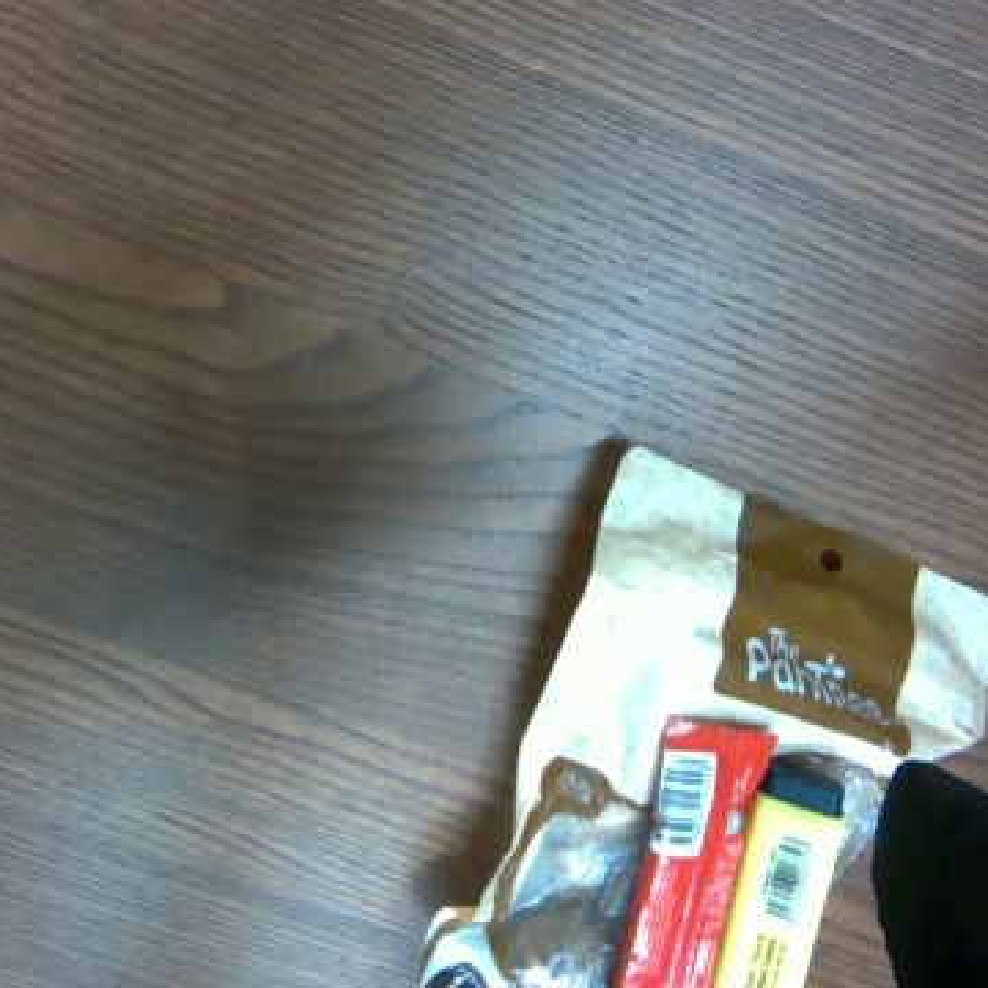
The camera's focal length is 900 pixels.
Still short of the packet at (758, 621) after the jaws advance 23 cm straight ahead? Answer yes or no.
no
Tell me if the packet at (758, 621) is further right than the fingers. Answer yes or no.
yes
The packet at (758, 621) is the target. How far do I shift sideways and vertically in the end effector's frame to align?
11.0 cm to the right / 7.7 cm down
